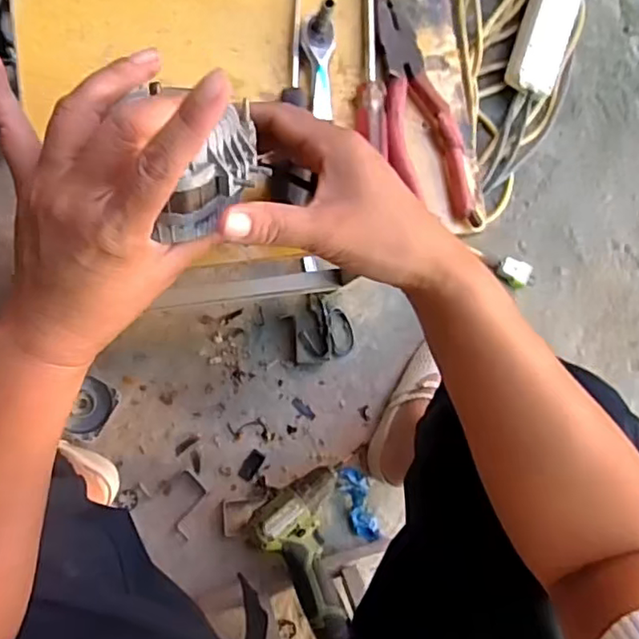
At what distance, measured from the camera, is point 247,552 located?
2.715 feet

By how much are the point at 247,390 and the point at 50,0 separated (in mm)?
571

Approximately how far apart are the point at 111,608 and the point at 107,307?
236 mm

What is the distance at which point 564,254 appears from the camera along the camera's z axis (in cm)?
97.7

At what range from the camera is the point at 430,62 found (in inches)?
18.66

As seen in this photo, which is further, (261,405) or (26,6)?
(261,405)

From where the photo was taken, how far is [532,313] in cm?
96.2

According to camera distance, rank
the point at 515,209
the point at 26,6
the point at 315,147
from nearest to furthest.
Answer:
the point at 315,147, the point at 26,6, the point at 515,209

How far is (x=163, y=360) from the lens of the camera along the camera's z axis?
2.783 feet

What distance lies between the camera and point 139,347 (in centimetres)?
84.5

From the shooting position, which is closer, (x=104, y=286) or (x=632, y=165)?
(x=104, y=286)

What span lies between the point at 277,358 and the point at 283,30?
50.9 centimetres

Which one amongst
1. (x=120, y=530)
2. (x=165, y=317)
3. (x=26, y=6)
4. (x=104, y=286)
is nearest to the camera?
(x=104, y=286)

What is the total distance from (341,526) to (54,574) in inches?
21.75

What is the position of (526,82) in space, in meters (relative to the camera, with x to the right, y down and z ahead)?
(0.314, -0.364, 0.934)

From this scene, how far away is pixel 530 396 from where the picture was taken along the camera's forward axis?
336 mm

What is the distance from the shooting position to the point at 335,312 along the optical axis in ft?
2.923

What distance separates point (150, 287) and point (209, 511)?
602 millimetres

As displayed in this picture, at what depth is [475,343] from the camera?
336 mm

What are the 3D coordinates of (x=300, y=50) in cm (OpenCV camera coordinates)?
(-1.5, -20.3, 44.5)

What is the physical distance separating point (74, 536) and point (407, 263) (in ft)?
0.988

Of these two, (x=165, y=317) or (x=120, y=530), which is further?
(x=165, y=317)

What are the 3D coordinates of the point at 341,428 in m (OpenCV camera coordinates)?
(0.031, 0.159, 0.889)
